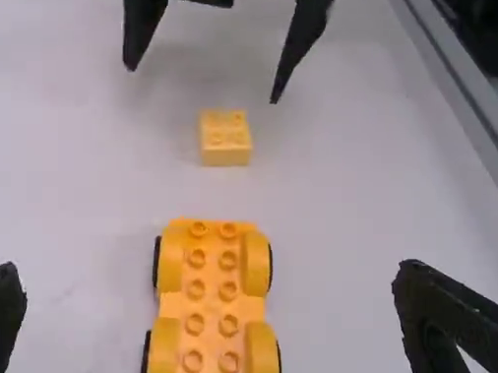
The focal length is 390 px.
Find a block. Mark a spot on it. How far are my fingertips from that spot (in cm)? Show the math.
Where the fingertips would meet: at (210, 283), depth ≈ 9.5 cm
Block: at (226, 139), depth ≈ 25.6 cm
Ahead = object depth - fingertip depth = 25.6 - 9.5 = 16.1 cm
Right of the fingertips ≈ 1.2 cm
Down from the fingertips ≈ -3.7 cm
Distance = √(ahead² + right² + down²) = √(16.1² + 1.2² + (-3.7)²) = 16.6 cm
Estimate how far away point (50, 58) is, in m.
0.323
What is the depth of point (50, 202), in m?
0.236
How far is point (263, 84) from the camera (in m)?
0.326
